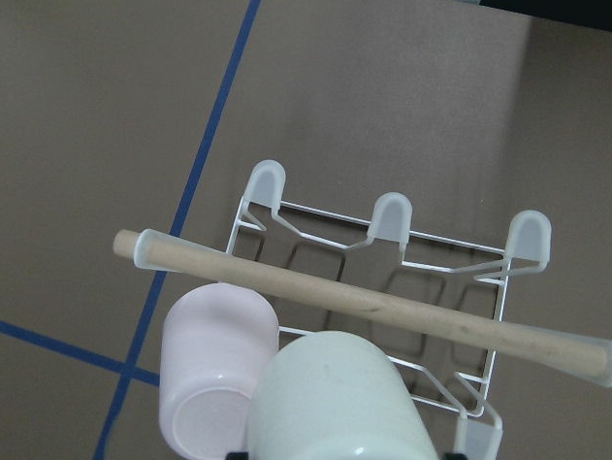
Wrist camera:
Prompt: Find the distance between the spot at (x=128, y=144) and the spot at (x=369, y=352).
A. 1.289 m
B. 0.334 m
C. 0.170 m
D. 0.656 m
Response: B

Prompt: Find out if the spot at (x=369, y=352) is farther than 0.3 m from the camera
A. Yes
B. No
Response: B

Prompt: How far do you reckon the spot at (x=403, y=284) is from the spot at (x=124, y=282)?
A. 0.475 m
B. 0.244 m
Response: B

Prompt: Find the distance between the spot at (x=126, y=137) and the camera.
A. 0.419 m
B. 0.909 m
C. 1.972 m
Response: A

Prompt: If I'm looking through this camera, how far away is the spot at (x=462, y=102)?
A. 0.262 m
B. 0.397 m
Response: B

Prompt: Does the spot at (x=128, y=144) fall at a range of less than 0.2 m from the camera?
A. Yes
B. No
Response: B

Prompt: Less than 0.61 m between the lens and the spot at (x=403, y=284)?
A. No
B. Yes
Response: B

